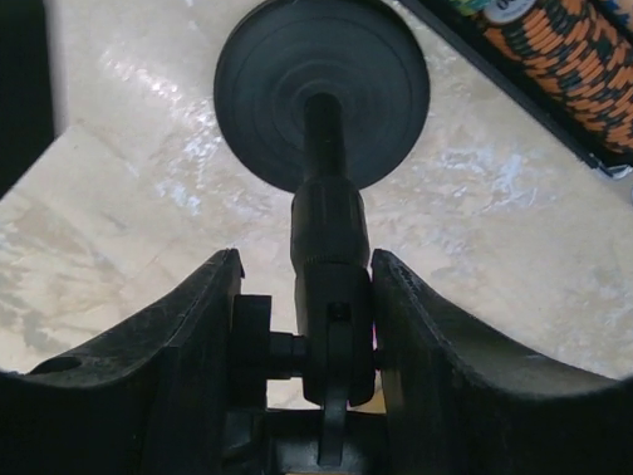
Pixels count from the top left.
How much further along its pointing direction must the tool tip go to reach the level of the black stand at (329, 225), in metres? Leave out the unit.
0.017
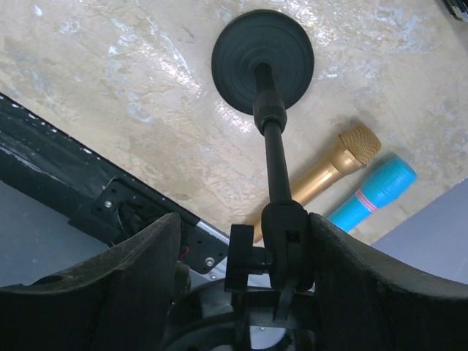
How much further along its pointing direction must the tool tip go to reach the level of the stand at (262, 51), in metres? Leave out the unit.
0.239
